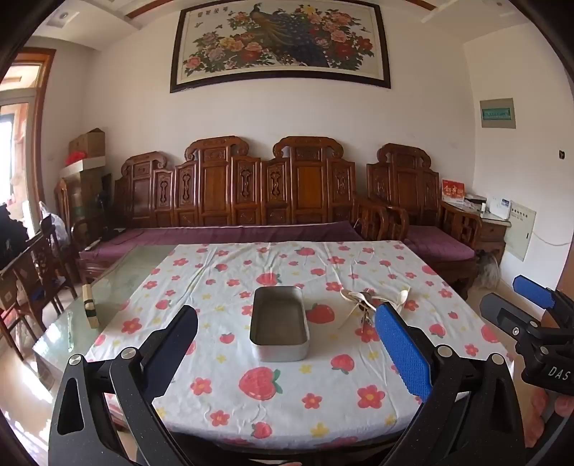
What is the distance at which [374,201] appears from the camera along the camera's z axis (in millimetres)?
1351

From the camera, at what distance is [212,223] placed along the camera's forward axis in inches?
63.14

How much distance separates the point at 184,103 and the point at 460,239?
239.1 cm

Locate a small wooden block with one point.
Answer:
(89, 308)

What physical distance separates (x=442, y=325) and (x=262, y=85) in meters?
1.79

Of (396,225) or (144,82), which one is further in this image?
(144,82)

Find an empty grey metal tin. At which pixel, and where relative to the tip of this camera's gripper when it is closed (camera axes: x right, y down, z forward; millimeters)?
[280, 323], offset (-14, 159, 387)

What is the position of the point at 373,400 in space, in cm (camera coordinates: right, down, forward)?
(15.9, 28.5, 30.6)

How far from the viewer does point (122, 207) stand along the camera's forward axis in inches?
62.05

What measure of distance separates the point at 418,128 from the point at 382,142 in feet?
1.32

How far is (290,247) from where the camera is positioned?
0.94m

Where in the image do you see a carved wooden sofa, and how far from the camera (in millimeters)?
(251, 200), 1576 millimeters

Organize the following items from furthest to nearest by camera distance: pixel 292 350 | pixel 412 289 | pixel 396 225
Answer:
1. pixel 396 225
2. pixel 412 289
3. pixel 292 350

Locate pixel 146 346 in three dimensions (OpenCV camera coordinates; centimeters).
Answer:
(-5.7, 4.2, 6.9)

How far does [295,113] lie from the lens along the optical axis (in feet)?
4.74

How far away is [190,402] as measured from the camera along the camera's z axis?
0.30 metres

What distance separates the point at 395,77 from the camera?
4.189ft

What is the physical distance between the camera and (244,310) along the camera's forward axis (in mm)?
566

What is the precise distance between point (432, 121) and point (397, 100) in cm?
38.0

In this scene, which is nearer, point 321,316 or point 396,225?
point 321,316

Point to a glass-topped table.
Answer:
(118, 279)
